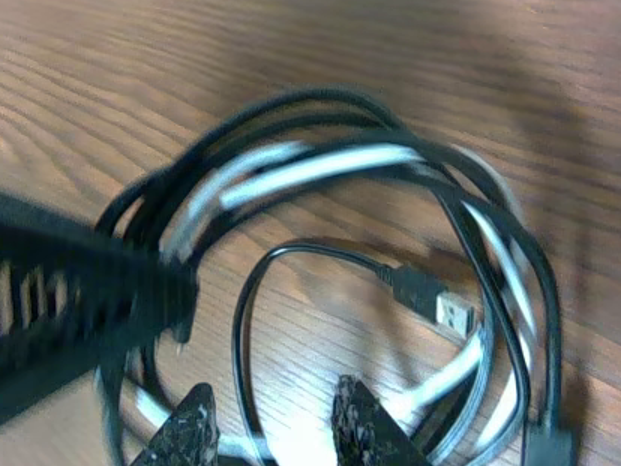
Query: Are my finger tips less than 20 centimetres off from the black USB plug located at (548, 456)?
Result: Yes
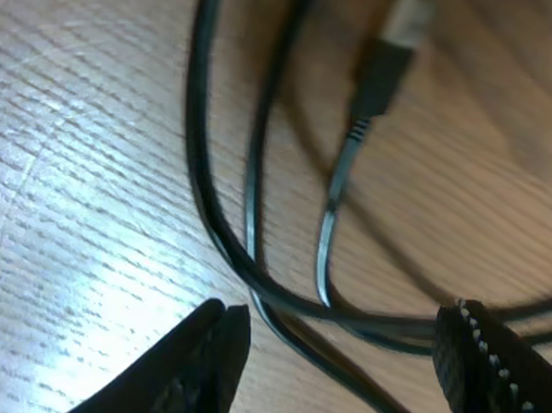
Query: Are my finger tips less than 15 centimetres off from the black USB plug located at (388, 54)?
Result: Yes
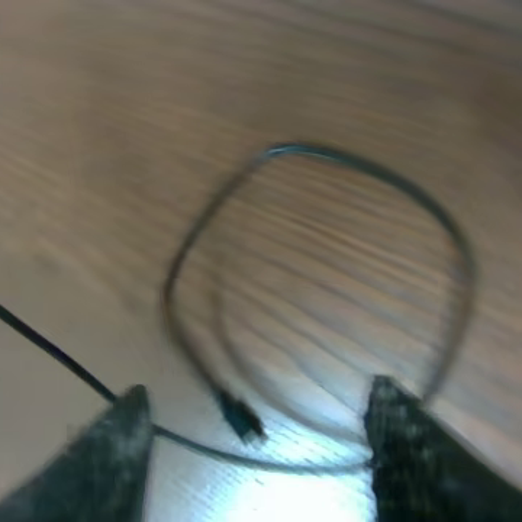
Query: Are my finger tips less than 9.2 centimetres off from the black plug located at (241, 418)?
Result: No
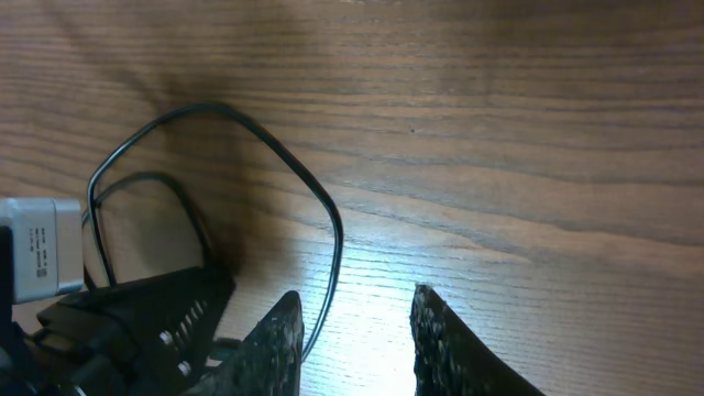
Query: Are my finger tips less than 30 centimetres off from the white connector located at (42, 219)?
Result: Yes
